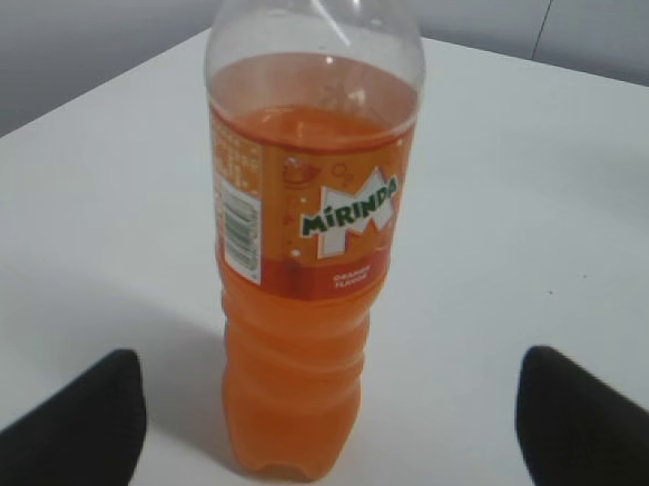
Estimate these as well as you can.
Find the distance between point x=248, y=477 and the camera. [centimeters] It's 23 cm away.
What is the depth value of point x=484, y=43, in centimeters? That's 65 cm.
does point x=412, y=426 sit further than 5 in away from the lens yes
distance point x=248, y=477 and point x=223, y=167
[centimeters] Somewhere around 14 cm.
